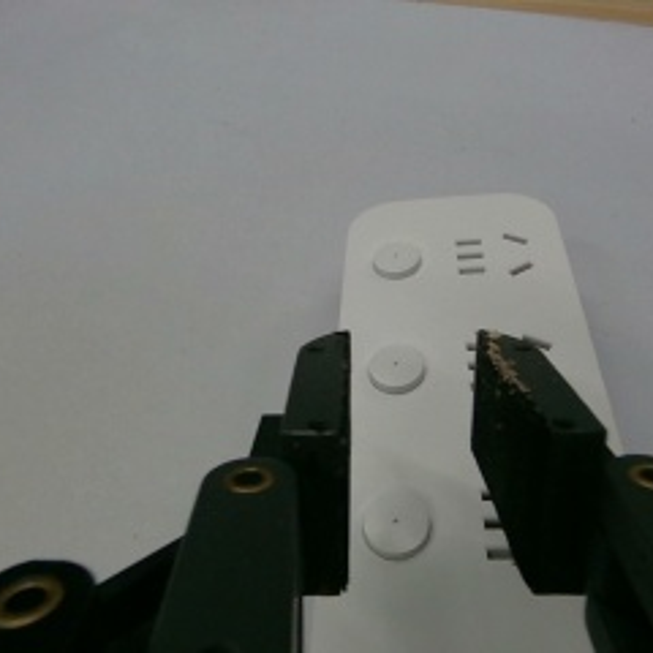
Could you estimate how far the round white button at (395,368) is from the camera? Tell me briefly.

Roughly 15.1 centimetres from the viewpoint.

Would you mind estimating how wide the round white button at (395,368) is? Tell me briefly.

roughly 1.4 centimetres

